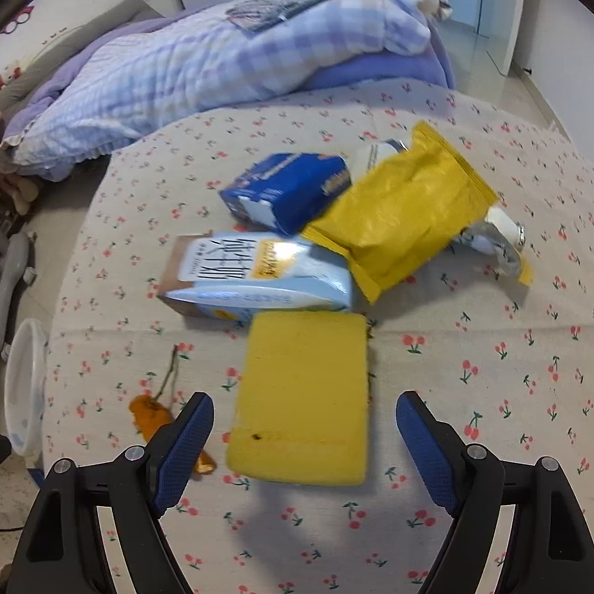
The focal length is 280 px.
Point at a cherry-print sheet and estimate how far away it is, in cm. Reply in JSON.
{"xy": [487, 366], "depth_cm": 15.7}
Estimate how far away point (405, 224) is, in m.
0.138
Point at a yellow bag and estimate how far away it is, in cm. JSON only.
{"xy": [405, 215], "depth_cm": 13.9}
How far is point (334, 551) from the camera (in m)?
0.131
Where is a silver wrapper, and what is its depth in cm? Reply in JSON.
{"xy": [501, 238], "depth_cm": 14.1}
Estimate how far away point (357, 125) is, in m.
0.237
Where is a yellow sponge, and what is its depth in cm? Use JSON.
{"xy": [304, 398], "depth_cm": 12.9}
